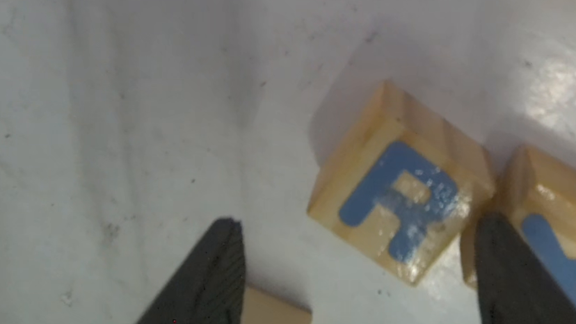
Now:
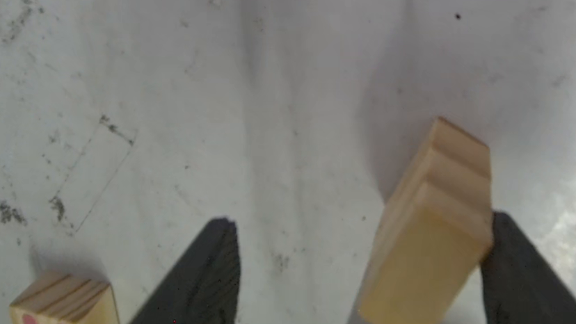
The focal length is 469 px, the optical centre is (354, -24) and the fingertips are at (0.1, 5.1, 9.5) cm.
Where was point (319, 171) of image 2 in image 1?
[147, 135]
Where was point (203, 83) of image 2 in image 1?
[23, 44]
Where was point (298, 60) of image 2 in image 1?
[123, 19]
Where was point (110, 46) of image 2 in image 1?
out of view
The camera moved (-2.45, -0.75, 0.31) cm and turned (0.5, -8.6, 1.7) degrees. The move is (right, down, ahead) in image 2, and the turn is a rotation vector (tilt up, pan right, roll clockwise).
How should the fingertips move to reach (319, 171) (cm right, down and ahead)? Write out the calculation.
Match in image 1: (147, 135)
Lens distortion: small
With the camera's turn undone = (147, 135) rotated by (-0.5, 8.6, -1.7) degrees = (230, 136)
Disparity in x = 230 - 319 = -89 px
Pixels from centre = 230 - 354 = -124 px
Depth = (focal length · move right - pixels from centre · move ahead) / disparity = (469 · (-2.45) - (-124) · 0.31) / (-89) = (-1149.05 - (-38.44)) / (-89) = -1110.61 / (-89) = 12.5 cm
Right of the camera ≈ -0.9 cm
Down from the camera ≈ 4.9 cm
From the fingertips = (right, down, depth) - fingertips = (-0.9, 4.9, 12.5) - (0.1, 5.1, 9.5) = (-1.0, -0.2, 3.0) cm
If I closed now, would that point be between the fingertips? no
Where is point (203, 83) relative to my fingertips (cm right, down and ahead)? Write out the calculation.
Match in image 1: (23, 44)
Lens distortion: small
With the camera's turn undone = (23, 44) rotated by (-0.5, 8.6, -1.7) degrees = (121, 50)
Disparity in x = 121 - 203 = -82 px
Pixels from centre = 121 - 354 = -233 px
Depth = (focal length · move right - pixels from centre · move ahead) / disparity = (469 · (-2.45) - (-233) · 0.31) / (-82) = (-1149.05 - (-72.23)) / (-82) = -1076.82 / (-82) = 13.1 cm
Right of the camera ≈ -4.2 cm
Down from the camera ≈ 2.8 cm
From the fingertips = (right, down, depth) - fingertips = (-4.2, 2.8, 13.1) - (0.1, 5.1, 9.5) = (-4.3, -2.3, 3.6) cm
If I closed now, would that point be between the fingertips? no
